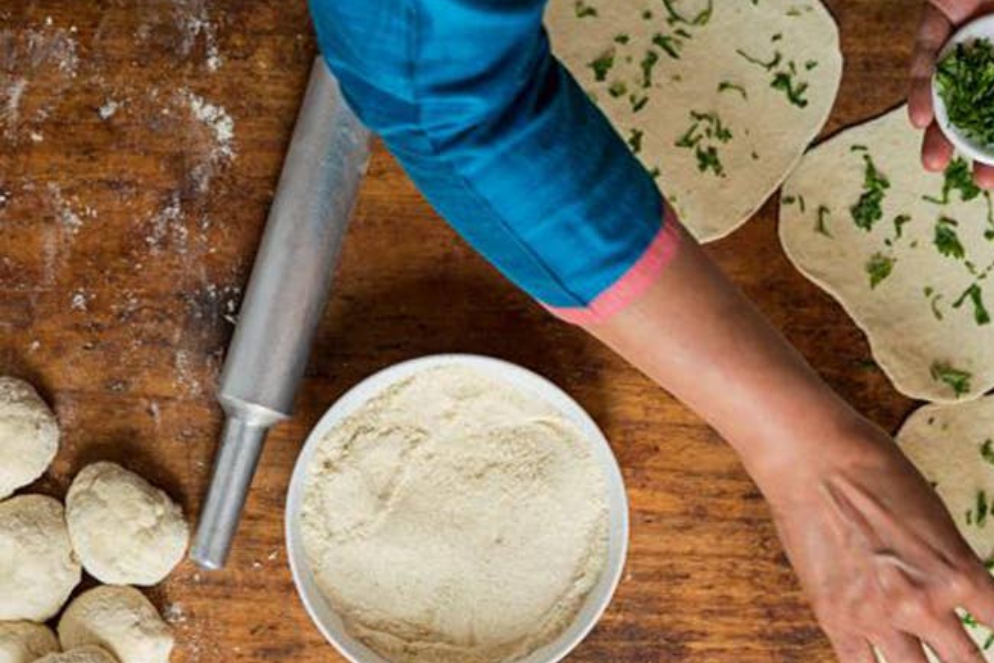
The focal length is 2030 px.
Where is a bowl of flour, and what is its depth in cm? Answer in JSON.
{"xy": [457, 526], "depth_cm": 109.1}
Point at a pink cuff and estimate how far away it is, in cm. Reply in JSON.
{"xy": [629, 278], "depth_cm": 89.2}
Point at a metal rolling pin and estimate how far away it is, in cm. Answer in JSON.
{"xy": [283, 300], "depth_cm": 107.2}
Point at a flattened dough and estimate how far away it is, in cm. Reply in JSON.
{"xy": [938, 278], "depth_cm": 112.9}
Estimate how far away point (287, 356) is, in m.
1.074
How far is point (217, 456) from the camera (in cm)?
110.2
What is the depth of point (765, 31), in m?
1.135
